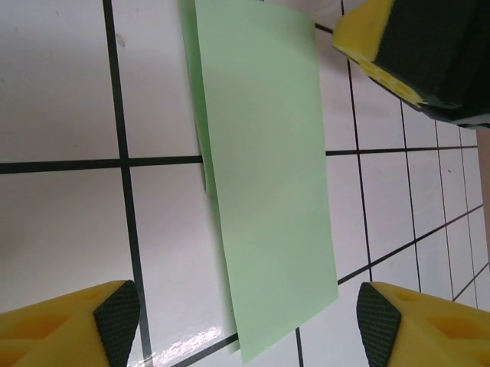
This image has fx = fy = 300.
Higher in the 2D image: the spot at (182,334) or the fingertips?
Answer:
The fingertips.
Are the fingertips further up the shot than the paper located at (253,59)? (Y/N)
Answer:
N.
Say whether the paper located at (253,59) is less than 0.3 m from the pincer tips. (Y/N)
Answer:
Y.
